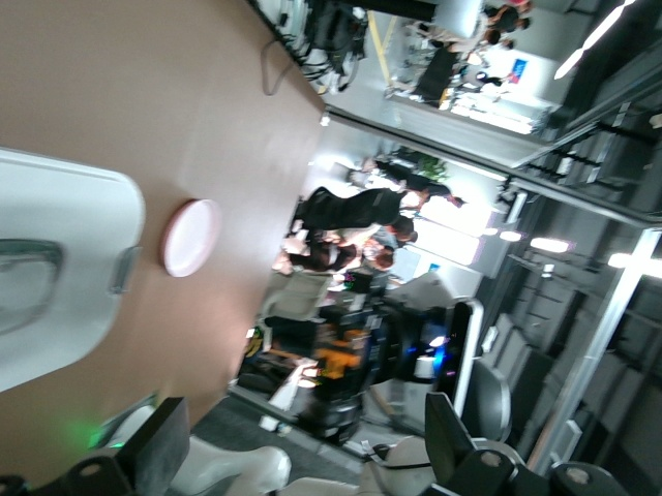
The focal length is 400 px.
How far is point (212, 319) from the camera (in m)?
1.214
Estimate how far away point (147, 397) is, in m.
1.003
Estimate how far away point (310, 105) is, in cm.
131.7
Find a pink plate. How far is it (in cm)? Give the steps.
Pixel: (193, 226)
Edge pixels: (172, 274), (209, 200)
Span in pixels = √((209 - 172)² + (274 - 200)²) = 83 px
True span ≈ 18.2 cm
Depth = focal length × true span / span in pixels = 400 × 18.2 / 83 = 87.7 cm
